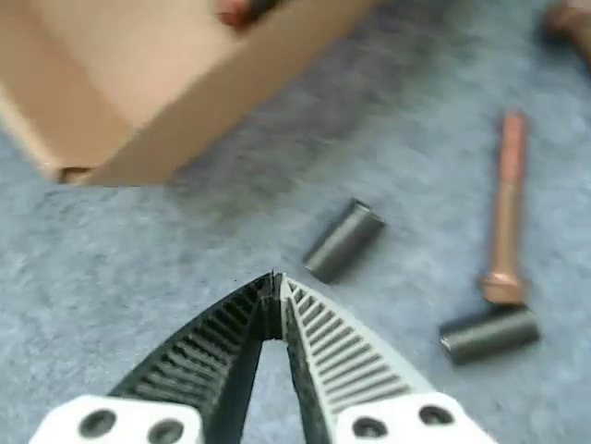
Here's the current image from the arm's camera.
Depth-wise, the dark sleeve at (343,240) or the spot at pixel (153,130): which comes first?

spot at pixel (153,130)

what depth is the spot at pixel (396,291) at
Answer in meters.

0.175

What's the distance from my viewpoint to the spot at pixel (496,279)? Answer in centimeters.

15.8

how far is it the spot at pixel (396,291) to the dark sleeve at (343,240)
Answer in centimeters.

3.4

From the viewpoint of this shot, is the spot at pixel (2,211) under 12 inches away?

yes

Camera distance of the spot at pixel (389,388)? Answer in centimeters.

8.3

